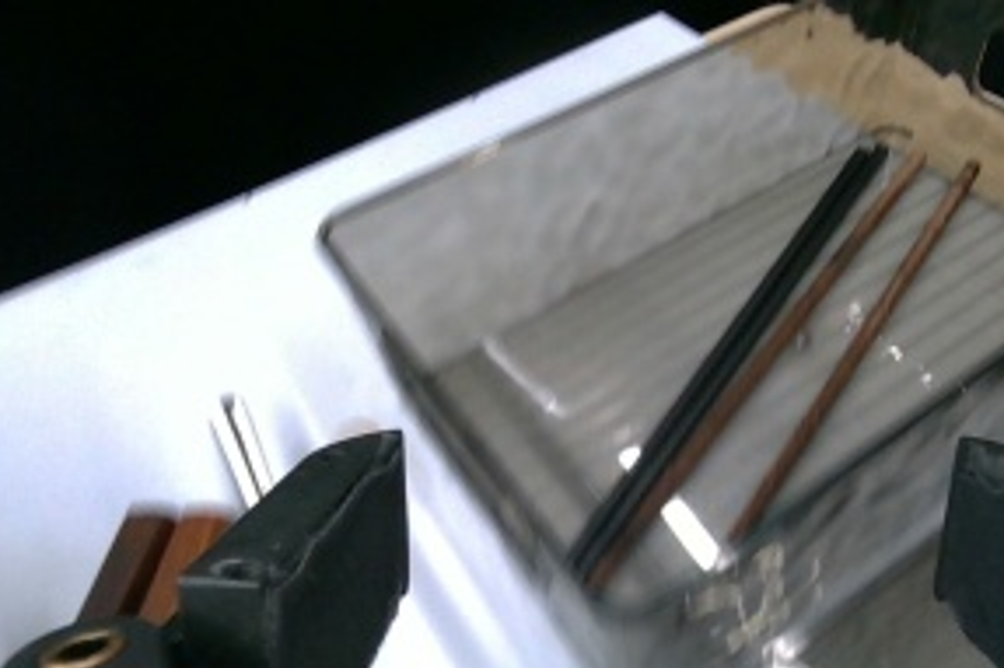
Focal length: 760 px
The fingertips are five inches off the work surface.
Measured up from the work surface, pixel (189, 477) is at zero inches.
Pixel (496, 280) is one inch above the work surface.
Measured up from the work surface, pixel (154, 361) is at zero inches.
